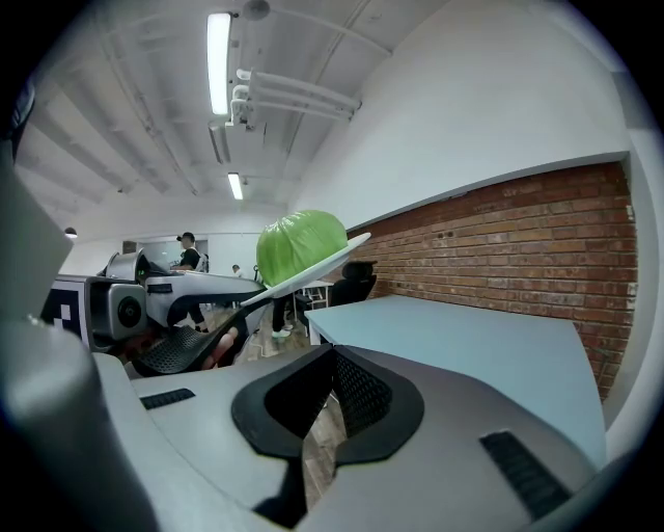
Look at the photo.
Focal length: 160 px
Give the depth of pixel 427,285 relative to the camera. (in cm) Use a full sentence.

The z-distance from the camera to pixel 427,285 is 98.3 cm.

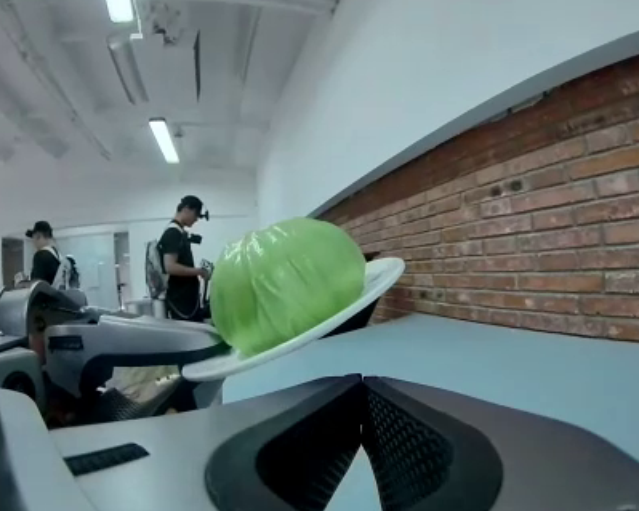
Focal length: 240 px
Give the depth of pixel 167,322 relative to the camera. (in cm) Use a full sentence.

The z-distance from the camera to pixel 167,322 is 13.8 cm.

